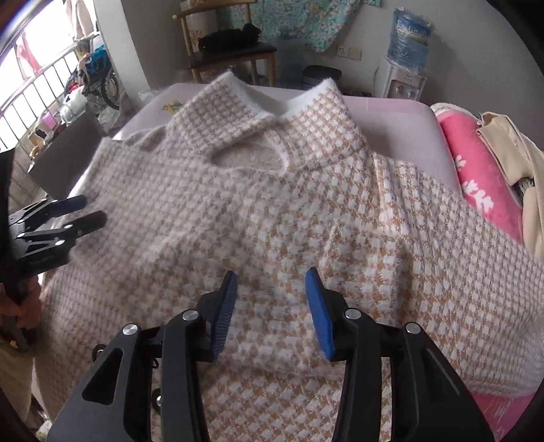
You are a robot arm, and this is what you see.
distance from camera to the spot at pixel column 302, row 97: 254 millimeters
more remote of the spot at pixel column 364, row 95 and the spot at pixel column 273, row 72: the spot at pixel column 364, row 95
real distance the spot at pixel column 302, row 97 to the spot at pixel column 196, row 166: 178 millimeters
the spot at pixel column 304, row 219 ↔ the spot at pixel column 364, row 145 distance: 111 millimeters
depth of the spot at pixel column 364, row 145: 191 millimeters
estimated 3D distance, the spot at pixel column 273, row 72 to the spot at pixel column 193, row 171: 952 millimeters
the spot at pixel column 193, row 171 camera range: 203 millimeters
